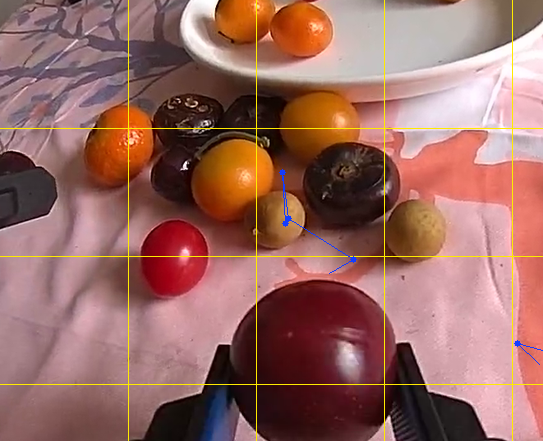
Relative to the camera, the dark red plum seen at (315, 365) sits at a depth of 9.7 centimeters.
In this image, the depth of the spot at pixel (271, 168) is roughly 23.0 centimeters.
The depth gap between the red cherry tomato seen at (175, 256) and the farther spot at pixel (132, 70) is 16.4 centimeters.
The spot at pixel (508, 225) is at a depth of 19.6 centimeters.
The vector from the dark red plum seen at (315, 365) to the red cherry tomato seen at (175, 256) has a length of 11.9 centimeters.
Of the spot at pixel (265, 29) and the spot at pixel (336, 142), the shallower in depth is the spot at pixel (336, 142).
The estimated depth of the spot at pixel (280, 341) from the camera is 10.1 centimeters.
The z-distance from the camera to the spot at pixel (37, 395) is 19.6 centimeters.
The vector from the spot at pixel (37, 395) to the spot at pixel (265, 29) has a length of 25.6 centimeters.
